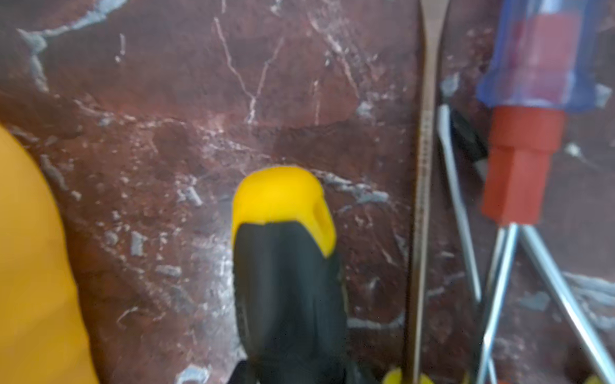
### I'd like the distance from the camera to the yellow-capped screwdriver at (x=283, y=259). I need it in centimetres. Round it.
Maybe 7 cm.

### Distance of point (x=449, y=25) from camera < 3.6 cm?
No.

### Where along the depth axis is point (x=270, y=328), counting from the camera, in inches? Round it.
Its depth is about 3 in.

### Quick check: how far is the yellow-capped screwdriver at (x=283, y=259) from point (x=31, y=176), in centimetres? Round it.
I'd say 7 cm.

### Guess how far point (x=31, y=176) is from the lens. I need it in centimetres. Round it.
Estimated at 9 cm.

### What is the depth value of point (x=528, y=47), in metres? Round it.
The depth is 0.06 m.

